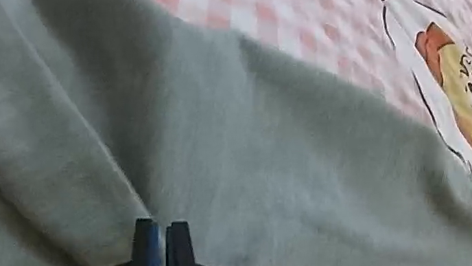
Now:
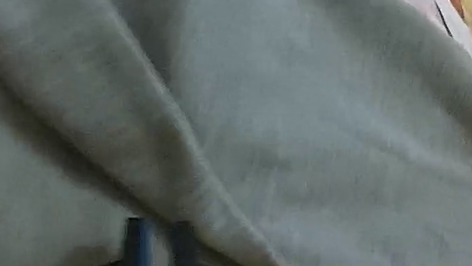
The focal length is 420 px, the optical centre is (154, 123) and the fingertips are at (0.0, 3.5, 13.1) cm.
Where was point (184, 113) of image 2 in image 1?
[161, 229]
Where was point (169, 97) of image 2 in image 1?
[148, 214]
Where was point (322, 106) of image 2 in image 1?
[290, 203]
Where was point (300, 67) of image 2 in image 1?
[268, 172]
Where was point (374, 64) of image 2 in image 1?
[340, 159]
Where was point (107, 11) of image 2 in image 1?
[95, 143]
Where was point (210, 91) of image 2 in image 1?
[184, 208]
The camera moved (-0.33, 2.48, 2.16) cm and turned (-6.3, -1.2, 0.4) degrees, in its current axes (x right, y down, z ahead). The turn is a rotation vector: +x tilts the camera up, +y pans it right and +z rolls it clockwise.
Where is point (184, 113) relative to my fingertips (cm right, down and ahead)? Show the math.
Match in image 1: (161, 229)
Lens distortion: small
Without the rotation = (161, 229) rotated by (6.3, 1.2, -0.4) degrees = (170, 181)
Disparity in y = 181 − 113 = 68 px
Pixels from centre = 181 − 123 = 58 px
Depth = (focal length × move down − pixels from centre × move ahead) ÷ disparity = (420 × 2.48 − 58 × 2.16) ÷ 68 = (1041.6 − 125.28) ÷ 68 = 916.32 ÷ 68 = 13.5 cm
Right of the camera = (x − centre x) × depth ÷ focal length = (184 − 154) × 13.5 ÷ 420 = 1.0 cm
Down from the camera = (y − centre y) × depth ÷ focal length = (113 − 123) × 13.5 ÷ 420 = -0.3 cm
From the fingertips = (right, down, depth) − fingertips = (1.0, -0.3, 13.5) − (0.0, 3.5, 13.1) = (1.0, -3.8, 0.4) cm
Is that point where the fingertips would close? no
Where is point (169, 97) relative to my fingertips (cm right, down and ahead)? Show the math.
Match in image 1: (148, 214)
Lens distortion: small
Without the rotation = (148, 214) rotated by (6.3, 1.2, -0.4) degrees = (157, 167)
Disparity in y = 167 − 97 = 70 px
Pixels from centre = 167 − 123 = 44 px
Depth = (focal length × move down − pixels from centre × move ahead) ÷ disparity = (420 × 2.48 − 44 × 2.16) ÷ 70 = (1041.6 − 95.04) ÷ 70 = 946.56 ÷ 70 = 13.5 cm
Right of the camera = (x − centre x) × depth ÷ focal length = (169 − 154) × 13.5 ÷ 420 = 0.5 cm
Down from the camera = (y − centre y) × depth ÷ focal length = (97 − 123) × 13.5 ÷ 420 = -0.8 cm
From the fingertips = (right, down, depth) − fingertips = (0.5, -0.8, 13.5) − (0.0, 3.5, 13.1) = (0.5, -4.3, 0.4) cm
Is that point where the fingertips would close? no
